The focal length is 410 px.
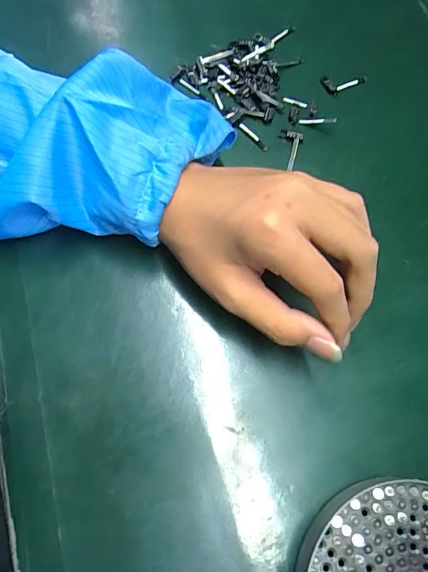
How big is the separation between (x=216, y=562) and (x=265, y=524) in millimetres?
31

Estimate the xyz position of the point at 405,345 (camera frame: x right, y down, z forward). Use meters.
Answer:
(0.117, 0.036, 0.253)

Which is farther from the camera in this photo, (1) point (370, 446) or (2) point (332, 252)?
(1) point (370, 446)

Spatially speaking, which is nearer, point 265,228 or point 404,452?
point 265,228

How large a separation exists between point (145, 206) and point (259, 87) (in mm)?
158

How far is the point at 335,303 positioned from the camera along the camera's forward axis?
206 mm

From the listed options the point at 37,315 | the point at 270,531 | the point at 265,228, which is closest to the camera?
the point at 265,228

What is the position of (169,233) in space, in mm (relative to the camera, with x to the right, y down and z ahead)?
(-25, -29, 231)

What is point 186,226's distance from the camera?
0.716 feet

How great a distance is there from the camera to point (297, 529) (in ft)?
0.72

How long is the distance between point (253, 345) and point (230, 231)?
0.275ft

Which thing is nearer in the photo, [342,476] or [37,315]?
[342,476]

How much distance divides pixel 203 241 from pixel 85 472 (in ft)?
0.46

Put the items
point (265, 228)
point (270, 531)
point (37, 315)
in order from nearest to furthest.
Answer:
point (265, 228) → point (270, 531) → point (37, 315)

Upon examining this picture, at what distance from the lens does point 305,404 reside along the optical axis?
0.24 meters

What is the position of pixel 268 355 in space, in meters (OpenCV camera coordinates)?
(0.033, 0.042, 0.253)

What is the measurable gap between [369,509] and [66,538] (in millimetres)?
157

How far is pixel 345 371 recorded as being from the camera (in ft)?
0.81

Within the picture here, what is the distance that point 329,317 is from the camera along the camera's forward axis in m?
0.21

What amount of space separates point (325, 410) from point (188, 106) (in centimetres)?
20.8

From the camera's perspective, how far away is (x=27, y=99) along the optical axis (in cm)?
23.6

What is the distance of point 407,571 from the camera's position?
0.21 metres

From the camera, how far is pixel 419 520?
0.22m
